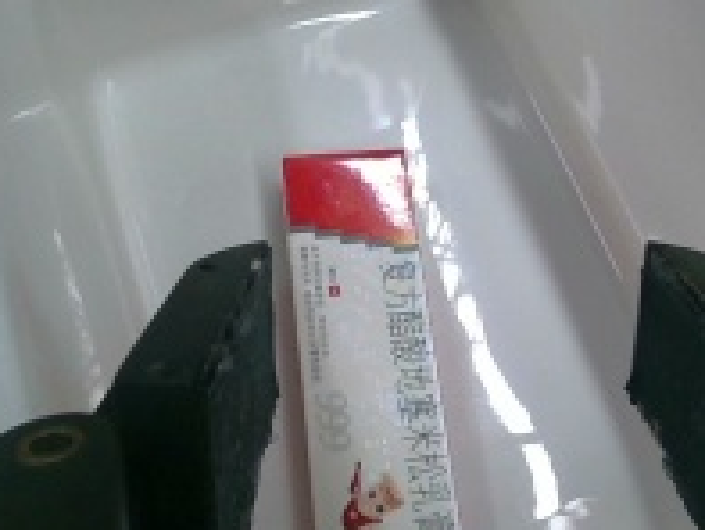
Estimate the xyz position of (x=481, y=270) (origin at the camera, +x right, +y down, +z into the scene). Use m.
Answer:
(0.044, 0.002, 0.265)

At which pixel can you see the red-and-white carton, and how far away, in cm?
(377, 381), 22.9 cm

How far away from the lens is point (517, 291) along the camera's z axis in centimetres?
26.3

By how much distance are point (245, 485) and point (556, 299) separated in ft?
0.641

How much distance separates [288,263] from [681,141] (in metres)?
0.130

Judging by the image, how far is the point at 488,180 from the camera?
10.85 inches

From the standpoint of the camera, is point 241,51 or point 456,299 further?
point 241,51

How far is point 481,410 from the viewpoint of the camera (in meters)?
0.250

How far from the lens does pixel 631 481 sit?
0.804ft

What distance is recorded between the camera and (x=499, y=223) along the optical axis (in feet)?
0.888

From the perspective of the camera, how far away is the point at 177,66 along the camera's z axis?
0.284 metres

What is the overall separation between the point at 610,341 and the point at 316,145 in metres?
0.122

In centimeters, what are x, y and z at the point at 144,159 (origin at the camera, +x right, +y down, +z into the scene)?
(-7.2, -3.7, 27.4)

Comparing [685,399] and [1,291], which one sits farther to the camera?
[1,291]

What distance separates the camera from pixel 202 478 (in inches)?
2.93

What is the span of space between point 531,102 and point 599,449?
0.127 metres

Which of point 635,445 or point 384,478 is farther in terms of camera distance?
point 635,445

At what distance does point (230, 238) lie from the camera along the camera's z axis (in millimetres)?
267
